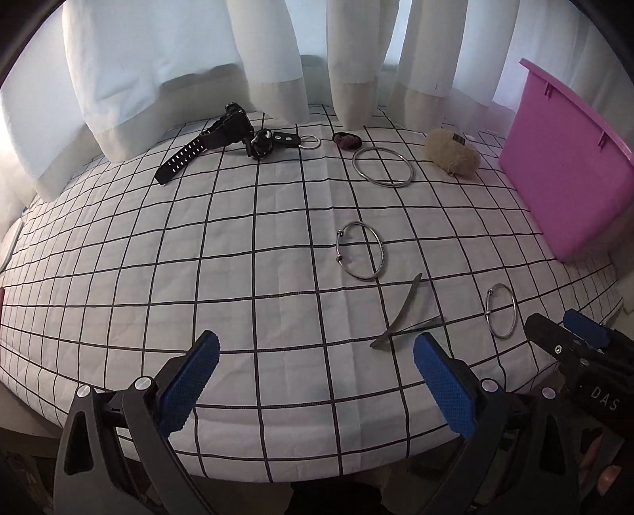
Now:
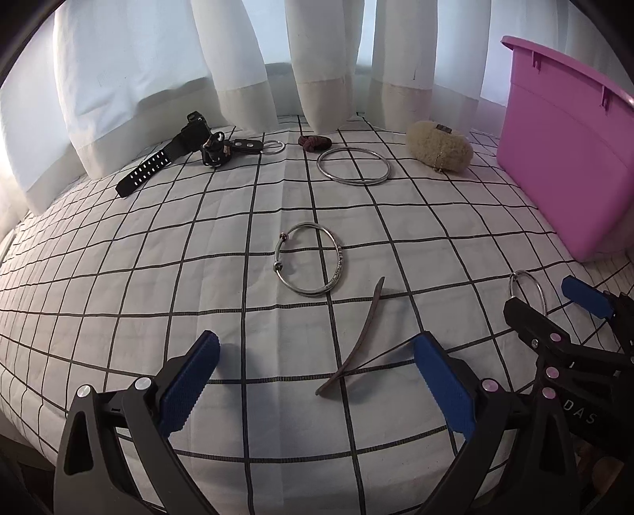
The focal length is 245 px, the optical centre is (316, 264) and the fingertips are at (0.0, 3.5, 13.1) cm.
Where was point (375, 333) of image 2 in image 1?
[410, 307]
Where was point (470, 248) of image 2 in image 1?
[473, 245]
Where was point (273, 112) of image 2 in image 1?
[305, 105]
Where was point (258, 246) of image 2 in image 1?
[320, 240]
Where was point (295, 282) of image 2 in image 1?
[353, 269]
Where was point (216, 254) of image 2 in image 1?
[286, 246]
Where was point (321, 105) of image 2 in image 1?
[352, 104]
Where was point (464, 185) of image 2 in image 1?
[471, 188]
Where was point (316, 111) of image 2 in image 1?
[347, 110]
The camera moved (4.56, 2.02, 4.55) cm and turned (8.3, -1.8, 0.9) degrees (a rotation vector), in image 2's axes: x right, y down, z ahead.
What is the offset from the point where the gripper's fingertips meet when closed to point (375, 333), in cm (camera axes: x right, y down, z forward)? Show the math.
Match in image 1: (410, 307)
Lens distortion: too large to triangulate
Depth ≈ 11.7 cm
Right of the camera ≈ 3.0 cm
Down from the camera ≈ 3.4 cm
From the fingertips = (right, down, depth) − fingertips = (3.0, 3.4, 11.7) − (0.0, 3.5, 13.1) = (3.0, -0.1, -1.4) cm
Between the fingers? maybe
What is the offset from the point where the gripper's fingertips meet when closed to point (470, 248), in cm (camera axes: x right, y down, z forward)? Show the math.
Match in image 1: (473, 245)
Lens distortion: noticeable, but triangulation still works here
Without the rotation = (473, 245) rotated by (-8.3, 1.8, -0.9) degrees = (484, 278)
Disparity in y = 278 − 248 = 30 px
Pixels from centre = 278 − 264 = 14 px
Depth = (focal length × move down − pixels from centre × move ahead) ÷ disparity = (245 × 2.02 − 14 × 4.55) ÷ 30 = (494.9 − 63.7) ÷ 30 = 431.2 ÷ 30 = 14.4 cm
Right of the camera ≈ 10.6 cm
Down from the camera ≈ -1.2 cm
From the fingertips = (right, down, depth) − fingertips = (10.6, -1.2, 14.4) − (0.0, 3.5, 13.1) = (10.6, -4.7, 1.3) cm
Between the fingers? no
